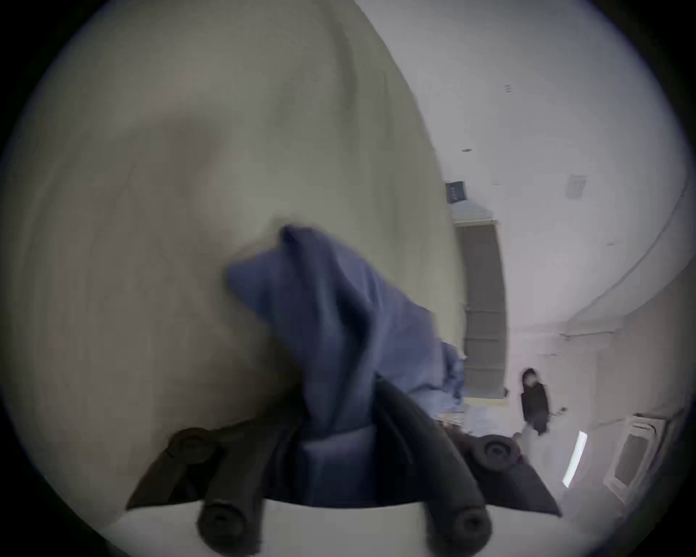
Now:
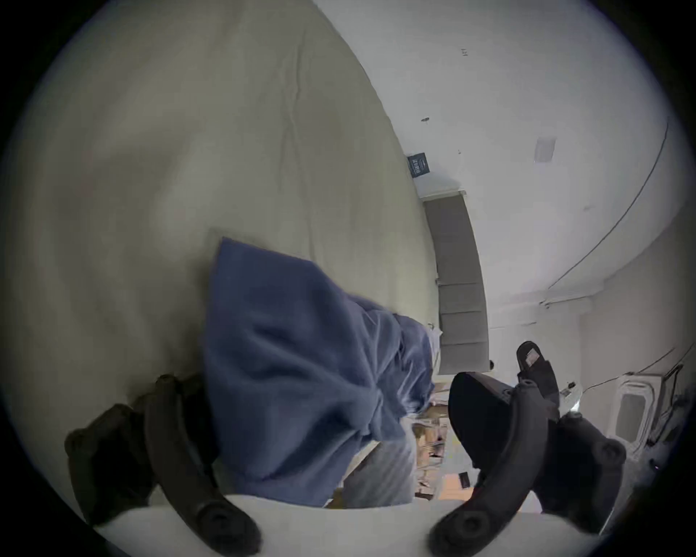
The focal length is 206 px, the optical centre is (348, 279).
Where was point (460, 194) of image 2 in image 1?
[492, 223]
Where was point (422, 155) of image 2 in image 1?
[460, 183]
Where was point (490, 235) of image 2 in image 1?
[518, 264]
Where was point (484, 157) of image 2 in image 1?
[518, 189]
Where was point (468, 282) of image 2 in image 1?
[493, 310]
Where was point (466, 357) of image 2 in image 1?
[485, 382]
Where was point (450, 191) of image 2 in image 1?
[482, 219]
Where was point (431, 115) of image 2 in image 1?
[473, 146]
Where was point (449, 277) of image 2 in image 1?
[476, 303]
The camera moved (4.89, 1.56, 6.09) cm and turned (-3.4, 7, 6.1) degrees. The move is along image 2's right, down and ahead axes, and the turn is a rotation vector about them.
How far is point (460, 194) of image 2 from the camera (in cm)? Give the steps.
Same point in image 1: (492, 223)
Lens distortion: too large to triangulate
Depth by eye ≈ 120.3 cm
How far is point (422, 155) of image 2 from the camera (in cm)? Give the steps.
Same point in image 1: (460, 183)
Lens distortion: too large to triangulate
Depth by eye ≈ 102.3 cm
